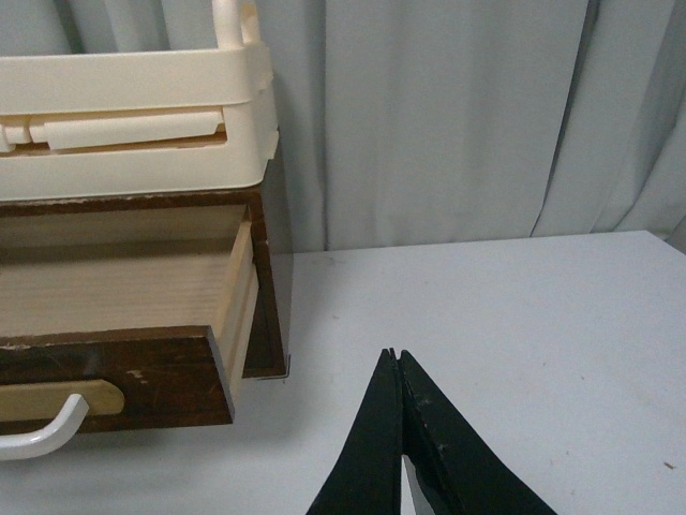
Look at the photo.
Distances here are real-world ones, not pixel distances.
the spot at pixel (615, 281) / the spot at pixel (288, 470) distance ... 21in
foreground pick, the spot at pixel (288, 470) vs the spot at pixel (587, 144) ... the spot at pixel (288, 470)
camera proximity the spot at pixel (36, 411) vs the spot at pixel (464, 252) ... the spot at pixel (36, 411)
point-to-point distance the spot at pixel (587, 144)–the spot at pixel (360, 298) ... 15in
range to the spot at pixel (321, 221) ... 26in
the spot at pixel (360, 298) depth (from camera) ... 23in
